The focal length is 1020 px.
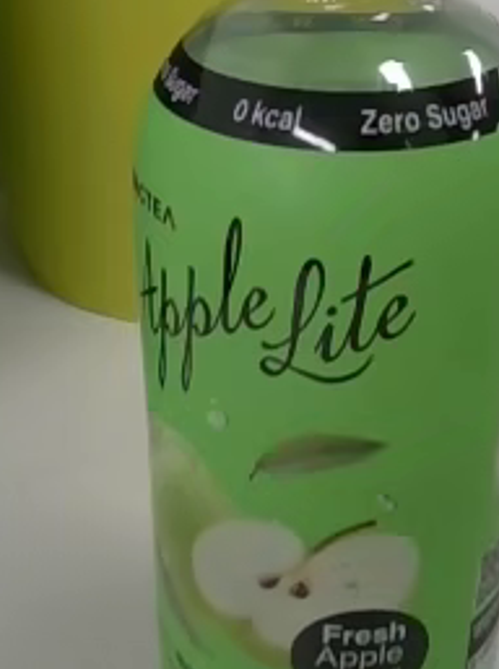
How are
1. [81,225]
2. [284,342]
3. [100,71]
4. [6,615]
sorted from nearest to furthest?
[284,342]
[6,615]
[100,71]
[81,225]

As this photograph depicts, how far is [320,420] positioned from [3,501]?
19.3 cm

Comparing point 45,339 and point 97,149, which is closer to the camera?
point 97,149

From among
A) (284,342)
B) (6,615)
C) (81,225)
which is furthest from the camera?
(81,225)

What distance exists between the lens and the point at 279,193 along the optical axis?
0.125m

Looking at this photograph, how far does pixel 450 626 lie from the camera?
0.545 feet

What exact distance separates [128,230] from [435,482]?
23.7 centimetres

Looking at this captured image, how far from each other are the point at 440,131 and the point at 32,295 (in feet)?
1.000

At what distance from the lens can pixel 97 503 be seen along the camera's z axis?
310mm

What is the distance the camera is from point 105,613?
27.6 cm

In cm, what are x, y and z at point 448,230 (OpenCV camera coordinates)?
(2.5, -1.3, 12.7)

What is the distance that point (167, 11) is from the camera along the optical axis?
311 mm

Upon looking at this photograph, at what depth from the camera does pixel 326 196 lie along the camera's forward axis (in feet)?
0.406

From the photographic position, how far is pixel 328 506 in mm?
148

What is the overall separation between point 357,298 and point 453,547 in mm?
48

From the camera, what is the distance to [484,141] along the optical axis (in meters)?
0.126

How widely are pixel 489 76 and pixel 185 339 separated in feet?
0.179

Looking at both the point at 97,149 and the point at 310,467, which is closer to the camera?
the point at 310,467

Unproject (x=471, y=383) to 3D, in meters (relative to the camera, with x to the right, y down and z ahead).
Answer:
(0.030, 0.006, 0.141)

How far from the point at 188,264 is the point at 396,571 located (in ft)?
0.183

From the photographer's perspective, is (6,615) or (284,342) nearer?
(284,342)

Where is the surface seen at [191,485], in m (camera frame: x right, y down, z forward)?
(-0.009, 0.022, 0.158)

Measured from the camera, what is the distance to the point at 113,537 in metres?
0.298
